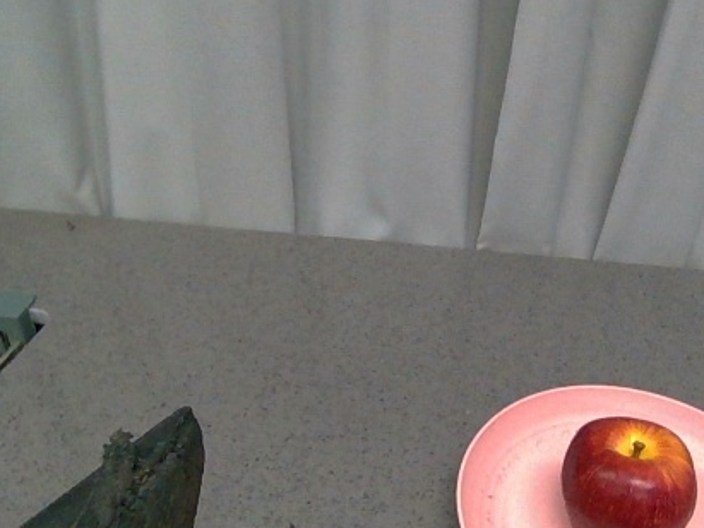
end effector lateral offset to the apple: right by 108mm
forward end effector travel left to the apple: 207mm
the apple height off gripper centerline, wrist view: down by 203mm
